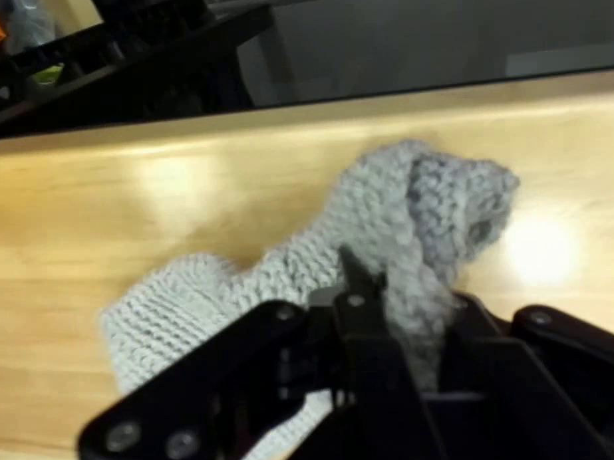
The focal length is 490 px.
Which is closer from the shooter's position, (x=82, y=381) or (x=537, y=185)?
(x=537, y=185)

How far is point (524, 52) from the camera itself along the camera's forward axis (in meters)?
1.075

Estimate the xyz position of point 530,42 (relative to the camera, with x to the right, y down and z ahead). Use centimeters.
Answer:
(48.0, -40.4, 106.2)

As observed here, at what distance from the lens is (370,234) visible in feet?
0.460

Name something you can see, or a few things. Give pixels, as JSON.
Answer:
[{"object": "grey knitted cloth", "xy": [171, 314]}]

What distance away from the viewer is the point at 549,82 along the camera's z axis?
0.667ft

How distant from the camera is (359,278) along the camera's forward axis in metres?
0.143

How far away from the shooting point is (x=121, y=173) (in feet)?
0.819

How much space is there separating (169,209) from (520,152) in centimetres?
16.8

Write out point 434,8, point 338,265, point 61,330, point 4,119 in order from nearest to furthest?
point 338,265 < point 61,330 < point 4,119 < point 434,8

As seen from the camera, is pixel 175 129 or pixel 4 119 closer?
pixel 175 129

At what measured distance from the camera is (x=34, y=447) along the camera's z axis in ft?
1.368

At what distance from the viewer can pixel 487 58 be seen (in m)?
1.098

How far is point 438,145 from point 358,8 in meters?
1.001

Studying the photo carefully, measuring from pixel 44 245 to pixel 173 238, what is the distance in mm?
88

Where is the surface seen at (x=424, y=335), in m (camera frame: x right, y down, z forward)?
(0.029, 0.027, 0.124)

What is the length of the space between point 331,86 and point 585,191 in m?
1.058

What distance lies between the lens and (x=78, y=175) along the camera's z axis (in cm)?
25.6
